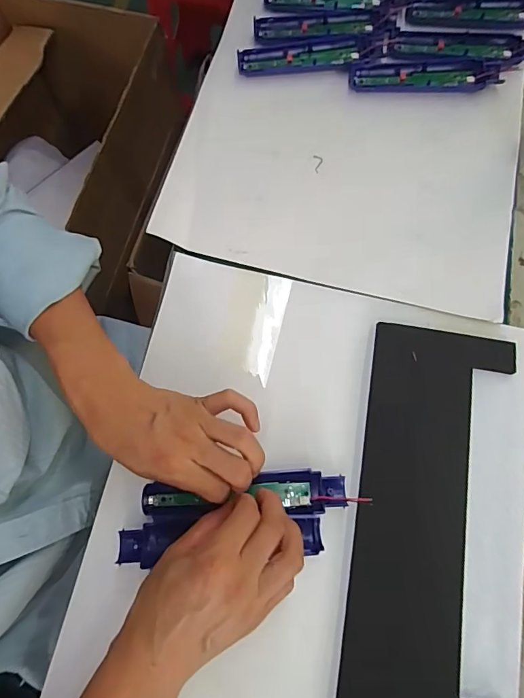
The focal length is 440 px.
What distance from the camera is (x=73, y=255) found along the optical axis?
0.378 m

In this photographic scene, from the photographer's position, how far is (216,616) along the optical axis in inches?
11.52

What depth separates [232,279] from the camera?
0.449 m

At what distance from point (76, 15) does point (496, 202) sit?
35.45 inches

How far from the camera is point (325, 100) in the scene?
505mm

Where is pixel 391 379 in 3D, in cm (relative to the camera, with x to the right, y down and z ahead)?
(13.3, 3.1, 46.3)

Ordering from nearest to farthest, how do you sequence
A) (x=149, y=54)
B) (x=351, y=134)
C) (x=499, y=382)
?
1. (x=499, y=382)
2. (x=351, y=134)
3. (x=149, y=54)

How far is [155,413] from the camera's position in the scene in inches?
13.26

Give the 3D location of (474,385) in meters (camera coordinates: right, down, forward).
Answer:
(0.206, 0.035, 0.434)

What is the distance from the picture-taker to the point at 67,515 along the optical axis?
376mm

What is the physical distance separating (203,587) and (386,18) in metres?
0.632

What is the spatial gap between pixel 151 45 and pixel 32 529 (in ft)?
2.972

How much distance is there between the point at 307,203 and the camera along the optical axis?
1.544 ft

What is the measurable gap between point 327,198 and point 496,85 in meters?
0.250

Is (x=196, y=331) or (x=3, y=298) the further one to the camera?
(x=196, y=331)

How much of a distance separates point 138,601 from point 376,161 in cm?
46.8

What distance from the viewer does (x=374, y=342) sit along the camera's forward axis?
1.433ft

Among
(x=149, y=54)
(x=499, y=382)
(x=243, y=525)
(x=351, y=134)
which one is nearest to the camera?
(x=243, y=525)

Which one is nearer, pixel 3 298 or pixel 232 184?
pixel 3 298

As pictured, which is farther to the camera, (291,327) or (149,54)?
(149,54)

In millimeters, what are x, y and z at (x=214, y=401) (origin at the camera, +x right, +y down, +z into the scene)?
(-39, 42, 355)

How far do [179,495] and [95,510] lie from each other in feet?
0.275

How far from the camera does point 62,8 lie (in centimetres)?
84.6
